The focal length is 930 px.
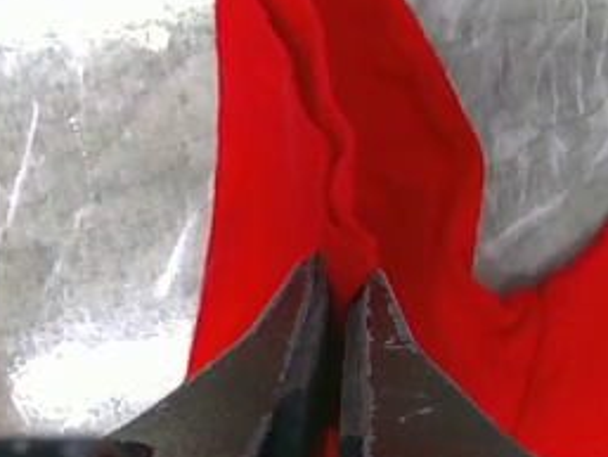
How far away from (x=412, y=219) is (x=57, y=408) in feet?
0.354

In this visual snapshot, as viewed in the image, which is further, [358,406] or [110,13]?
[110,13]

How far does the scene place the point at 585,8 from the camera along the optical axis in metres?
0.230

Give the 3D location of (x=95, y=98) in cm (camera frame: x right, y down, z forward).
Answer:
(-5.2, -3.3, 23.5)

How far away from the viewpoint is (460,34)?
0.231 metres

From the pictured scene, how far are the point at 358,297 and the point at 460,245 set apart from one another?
0.111 meters

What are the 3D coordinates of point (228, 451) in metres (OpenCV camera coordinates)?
(-0.006, 0.018, 0.078)

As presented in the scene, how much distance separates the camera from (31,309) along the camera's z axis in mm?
249

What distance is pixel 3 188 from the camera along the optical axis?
0.241m

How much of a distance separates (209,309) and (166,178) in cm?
3.6

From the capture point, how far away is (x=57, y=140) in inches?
9.36

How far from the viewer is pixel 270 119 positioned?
22.6 centimetres

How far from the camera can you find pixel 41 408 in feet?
0.839

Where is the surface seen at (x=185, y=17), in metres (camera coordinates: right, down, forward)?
(-0.029, -0.052, 0.230)

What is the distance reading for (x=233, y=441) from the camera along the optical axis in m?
0.081

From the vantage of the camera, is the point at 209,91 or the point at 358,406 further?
the point at 209,91

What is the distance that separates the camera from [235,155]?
23.4 cm

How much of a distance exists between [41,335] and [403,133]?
0.108 metres

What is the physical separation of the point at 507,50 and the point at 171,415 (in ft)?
0.557
